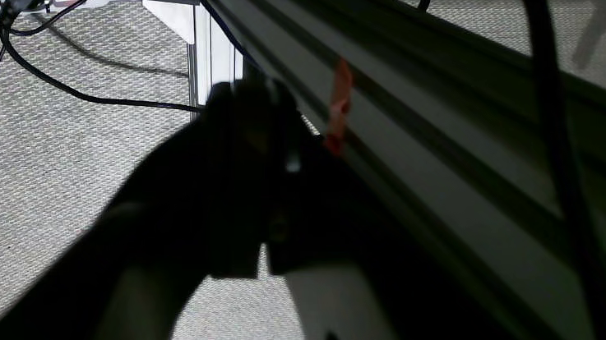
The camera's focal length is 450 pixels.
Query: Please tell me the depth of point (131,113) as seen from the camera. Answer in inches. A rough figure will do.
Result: ~24 inches
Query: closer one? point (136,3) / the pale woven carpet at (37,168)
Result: point (136,3)
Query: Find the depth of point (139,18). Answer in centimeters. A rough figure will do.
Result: ~54 centimeters
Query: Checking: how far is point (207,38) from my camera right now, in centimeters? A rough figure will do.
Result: ~55 centimeters
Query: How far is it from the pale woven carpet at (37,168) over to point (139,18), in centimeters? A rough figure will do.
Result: ~27 centimeters
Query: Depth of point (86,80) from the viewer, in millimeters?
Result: ~564 millimeters
